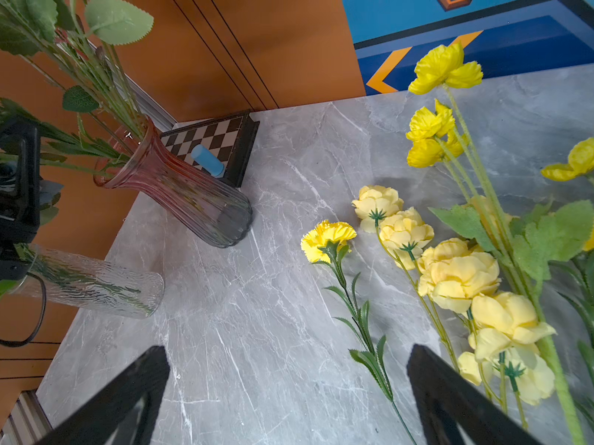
Question: What's the approach-axis offset to the textured vase at (205, 203) from the fingertips?
Answer: Something like 27.5 cm.

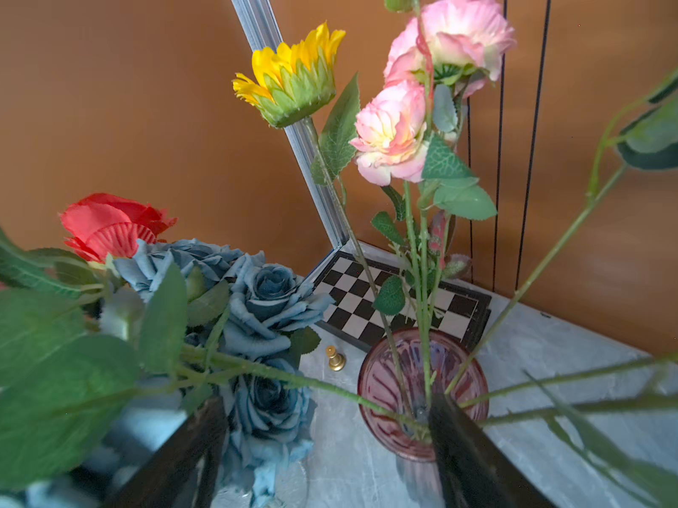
Question: What's the approach-axis offset to the chessboard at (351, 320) from the fingertips?
Answer: Something like 33.9 cm.

